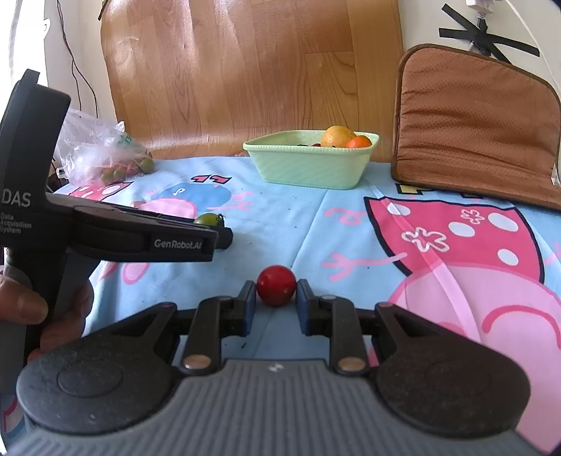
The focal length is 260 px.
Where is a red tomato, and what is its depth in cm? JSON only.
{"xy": [276, 284], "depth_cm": 13.5}
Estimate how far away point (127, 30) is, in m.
0.454
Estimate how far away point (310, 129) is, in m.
0.479
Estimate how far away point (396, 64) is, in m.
0.349
